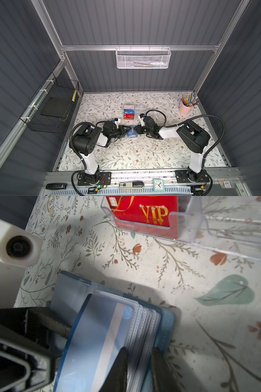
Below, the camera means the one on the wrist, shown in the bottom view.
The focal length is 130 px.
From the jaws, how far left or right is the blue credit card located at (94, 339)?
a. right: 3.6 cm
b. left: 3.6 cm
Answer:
b. left: 3.6 cm
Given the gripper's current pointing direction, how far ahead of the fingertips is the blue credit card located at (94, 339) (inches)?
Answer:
0.5 in
